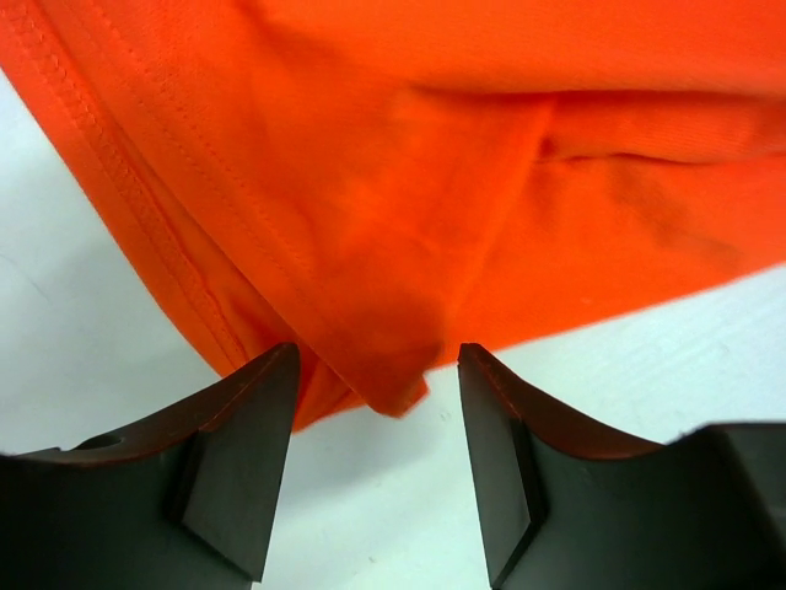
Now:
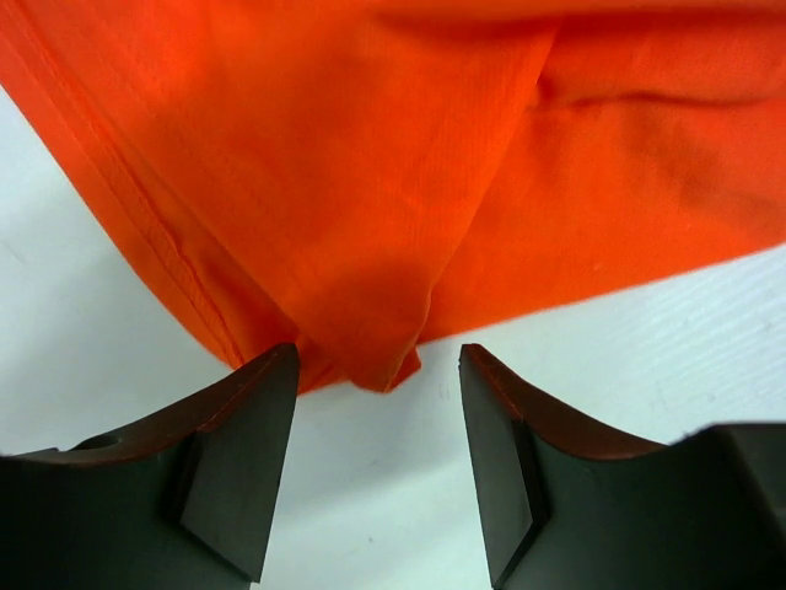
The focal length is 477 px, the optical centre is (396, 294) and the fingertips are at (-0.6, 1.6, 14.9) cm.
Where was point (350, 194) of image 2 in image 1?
[373, 236]
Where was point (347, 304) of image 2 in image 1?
[365, 335]
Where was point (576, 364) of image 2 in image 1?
[564, 386]
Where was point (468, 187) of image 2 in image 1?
[480, 231]
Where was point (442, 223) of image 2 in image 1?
[456, 263]
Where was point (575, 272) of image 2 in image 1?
[566, 304]
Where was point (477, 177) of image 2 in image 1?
[487, 223]
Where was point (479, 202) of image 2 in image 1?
[489, 245]
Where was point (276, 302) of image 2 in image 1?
[300, 333]
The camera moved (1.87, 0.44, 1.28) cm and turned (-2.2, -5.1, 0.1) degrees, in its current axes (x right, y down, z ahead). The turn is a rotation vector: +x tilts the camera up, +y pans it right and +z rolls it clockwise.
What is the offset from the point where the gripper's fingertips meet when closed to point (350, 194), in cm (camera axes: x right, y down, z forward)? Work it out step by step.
Same point in image 1: (373, 236)
Lens distortion: small
Corrected for the turn = (373, 236) rotated by (2.2, 5.1, -0.1) degrees = (415, 217)
Shift in x = 415 - 350 = 65 px
Pixels from centre = 415 - 396 = 19 px
Depth = (focal length * move right - pixels from centre * move ahead) / shift = (477 * 1.87 - 19 * 1.28) / 65 = (891.99 - 24.32) / 65 = 867.67 / 65 = 13.3 cm
Right of the camera = (x - centre x) * depth / focal length = (350 - 396) * 13.3 / 477 = -1.3 cm
Down from the camera = (y - centre y) * depth / focal length = (194 - 294) * 13.3 / 477 = -2.8 cm
Offset = (right, down, depth) - fingertips = (-1.3, -2.8, 13.3) - (-0.6, 1.6, 14.9) = (-0.7, -4.4, -1.6) cm
If I closed now, would that point be between the fingertips? no
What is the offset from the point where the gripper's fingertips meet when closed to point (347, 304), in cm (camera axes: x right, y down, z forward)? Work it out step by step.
Same point in image 1: (365, 335)
Lens distortion: small
Corrected for the turn = (365, 335) rotated by (2.2, 5.1, -0.1) degrees = (408, 317)
Shift in x = 408 - 347 = 61 px
Pixels from centre = 408 - 396 = 12 px
Depth = (focal length * move right - pixels from centre * move ahead) / shift = (477 * 1.87 - 12 * 1.28) / 61 = (891.99 - 15.36) / 61 = 876.63 / 61 = 14.4 cm
Right of the camera = (x - centre x) * depth / focal length = (347 - 396) * 14.4 / 477 = -1.5 cm
Down from the camera = (y - centre y) * depth / focal length = (304 - 294) * 14.4 / 477 = 0.3 cm
Offset = (right, down, depth) - fingertips = (-1.5, 0.3, 14.4) - (-0.6, 1.6, 14.9) = (-0.9, -1.3, -0.5) cm
If I closed now, would that point be between the fingertips? maybe
